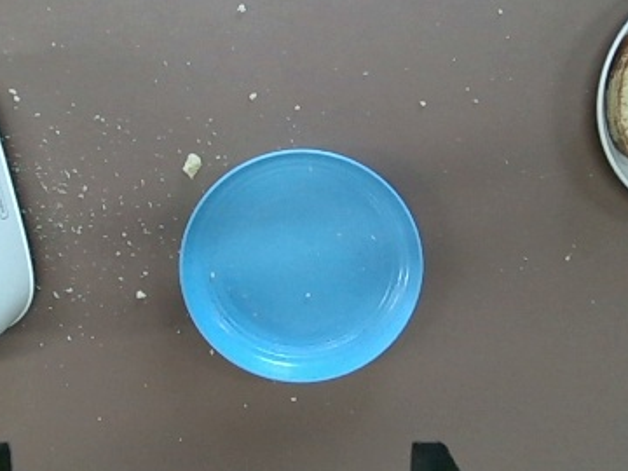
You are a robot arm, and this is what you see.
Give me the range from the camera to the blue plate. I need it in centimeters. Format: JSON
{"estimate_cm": 56.2}
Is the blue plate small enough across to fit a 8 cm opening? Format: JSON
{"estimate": false}
